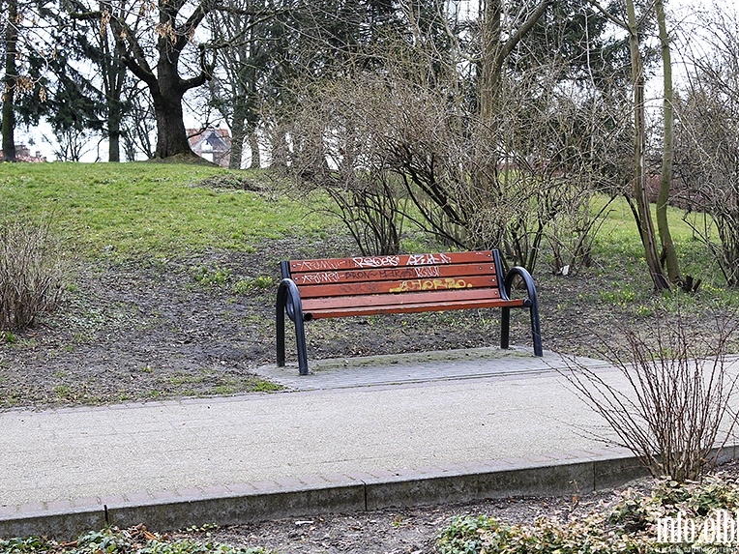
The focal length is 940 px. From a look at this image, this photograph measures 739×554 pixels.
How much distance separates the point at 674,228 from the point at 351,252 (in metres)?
10.7

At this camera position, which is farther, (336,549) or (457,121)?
(457,121)

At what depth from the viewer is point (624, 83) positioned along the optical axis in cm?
1242

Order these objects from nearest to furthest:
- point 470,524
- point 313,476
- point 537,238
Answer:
point 470,524
point 313,476
point 537,238

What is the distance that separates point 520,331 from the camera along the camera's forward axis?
1036cm

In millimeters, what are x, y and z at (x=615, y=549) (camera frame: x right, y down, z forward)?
(898, 995, 3415)

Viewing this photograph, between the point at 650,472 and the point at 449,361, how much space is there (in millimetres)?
4217

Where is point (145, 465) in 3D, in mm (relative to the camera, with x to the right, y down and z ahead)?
(-1171, 986, 4904)

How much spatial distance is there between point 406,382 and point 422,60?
5.42 m

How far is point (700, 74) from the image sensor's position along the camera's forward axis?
12.7 meters

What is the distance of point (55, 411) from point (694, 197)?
10.4 m

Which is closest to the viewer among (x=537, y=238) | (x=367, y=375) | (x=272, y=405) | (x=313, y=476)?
(x=313, y=476)

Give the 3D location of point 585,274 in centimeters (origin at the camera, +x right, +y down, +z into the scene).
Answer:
(325, -4, 1409)

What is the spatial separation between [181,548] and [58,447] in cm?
199

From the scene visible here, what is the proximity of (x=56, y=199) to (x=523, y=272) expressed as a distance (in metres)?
11.3

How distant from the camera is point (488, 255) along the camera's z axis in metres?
9.58

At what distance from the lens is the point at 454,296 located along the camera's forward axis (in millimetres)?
9208

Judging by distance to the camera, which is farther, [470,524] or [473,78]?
[473,78]

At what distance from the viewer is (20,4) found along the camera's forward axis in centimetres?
1027

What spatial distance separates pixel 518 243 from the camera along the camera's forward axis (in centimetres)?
1231

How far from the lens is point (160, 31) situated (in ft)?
30.1

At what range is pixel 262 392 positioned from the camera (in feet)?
23.7

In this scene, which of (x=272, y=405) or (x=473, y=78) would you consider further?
(x=473, y=78)
